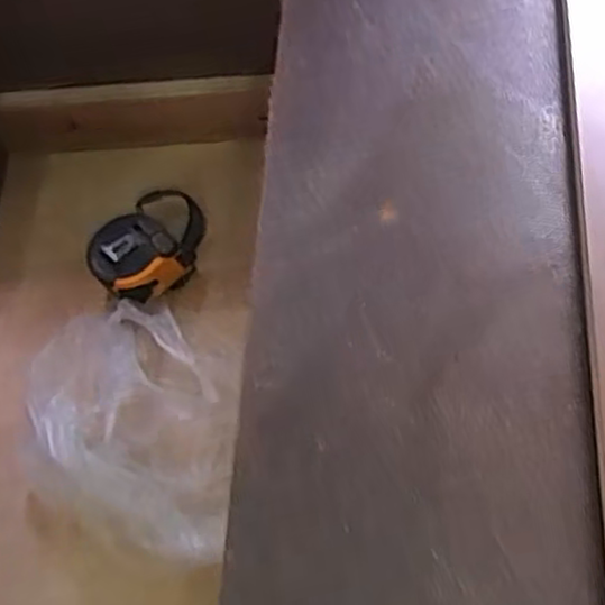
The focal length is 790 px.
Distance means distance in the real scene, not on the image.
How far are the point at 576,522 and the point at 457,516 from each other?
0.167ft

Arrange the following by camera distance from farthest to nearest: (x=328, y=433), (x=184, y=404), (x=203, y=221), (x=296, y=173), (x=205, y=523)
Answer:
(x=203, y=221)
(x=184, y=404)
(x=205, y=523)
(x=296, y=173)
(x=328, y=433)

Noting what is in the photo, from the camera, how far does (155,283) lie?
1.942 ft

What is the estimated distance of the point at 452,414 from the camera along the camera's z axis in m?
0.351

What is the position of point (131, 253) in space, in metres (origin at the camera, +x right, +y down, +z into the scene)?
(-0.115, -0.033, 0.583)

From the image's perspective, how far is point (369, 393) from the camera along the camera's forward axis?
0.364m

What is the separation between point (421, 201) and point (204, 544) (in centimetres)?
23.3

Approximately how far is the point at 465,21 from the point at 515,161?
99mm

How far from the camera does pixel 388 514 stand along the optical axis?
339 mm

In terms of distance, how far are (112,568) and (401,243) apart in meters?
0.287

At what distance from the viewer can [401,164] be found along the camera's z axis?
418 mm

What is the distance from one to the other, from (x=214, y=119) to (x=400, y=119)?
247 mm

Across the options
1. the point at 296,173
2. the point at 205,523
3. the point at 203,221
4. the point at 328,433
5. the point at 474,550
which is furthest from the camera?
the point at 203,221

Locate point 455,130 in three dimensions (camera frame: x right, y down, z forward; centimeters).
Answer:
(8.3, -9.1, 41.8)

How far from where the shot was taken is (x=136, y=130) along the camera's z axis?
65.4 centimetres

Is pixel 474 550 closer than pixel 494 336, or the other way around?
pixel 474 550

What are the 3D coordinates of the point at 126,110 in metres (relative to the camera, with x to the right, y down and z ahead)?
(-0.131, -0.148, 0.654)

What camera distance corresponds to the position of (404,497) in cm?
34.0

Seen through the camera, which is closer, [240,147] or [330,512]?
[330,512]

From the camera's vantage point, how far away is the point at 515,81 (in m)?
0.425

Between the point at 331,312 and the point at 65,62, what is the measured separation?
1.370 feet

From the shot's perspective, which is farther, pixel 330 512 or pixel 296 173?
pixel 296 173

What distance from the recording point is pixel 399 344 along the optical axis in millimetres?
370
